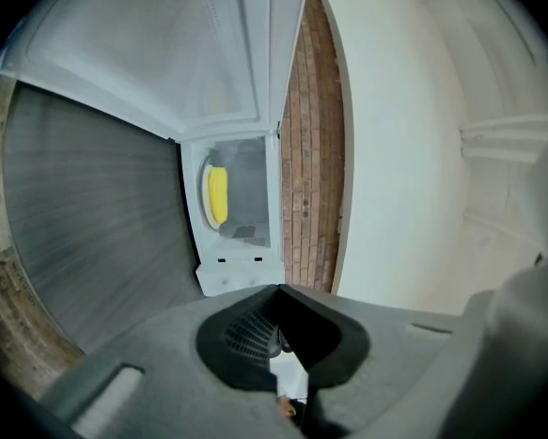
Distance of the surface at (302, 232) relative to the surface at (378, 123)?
0.791 meters
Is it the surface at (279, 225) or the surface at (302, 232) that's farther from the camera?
the surface at (302, 232)
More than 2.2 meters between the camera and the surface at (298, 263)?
no
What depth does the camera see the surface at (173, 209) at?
0.295 meters
